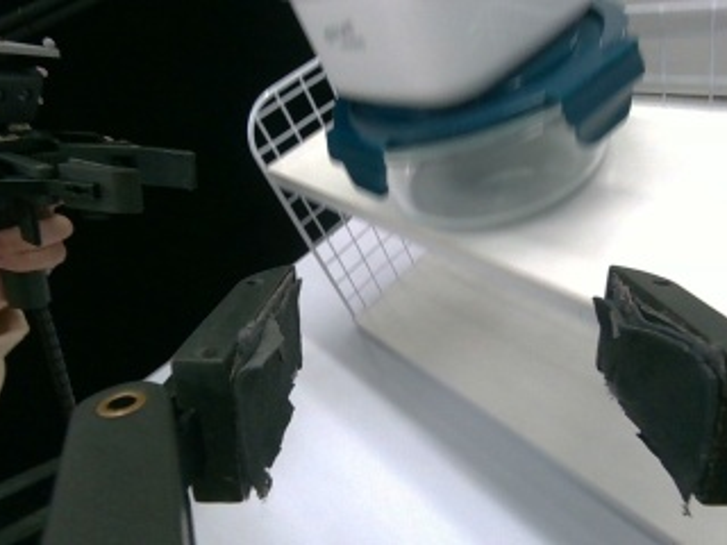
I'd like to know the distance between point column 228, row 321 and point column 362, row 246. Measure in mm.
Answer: That's roughly 551 mm.
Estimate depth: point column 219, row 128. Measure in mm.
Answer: Close to 1157 mm.
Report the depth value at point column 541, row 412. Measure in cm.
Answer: Maybe 36.2 cm.
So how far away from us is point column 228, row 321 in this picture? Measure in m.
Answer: It's about 0.083 m away.
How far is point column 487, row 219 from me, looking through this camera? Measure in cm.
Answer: I'd estimate 23.7 cm.
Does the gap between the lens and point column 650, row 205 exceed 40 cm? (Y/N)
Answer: N
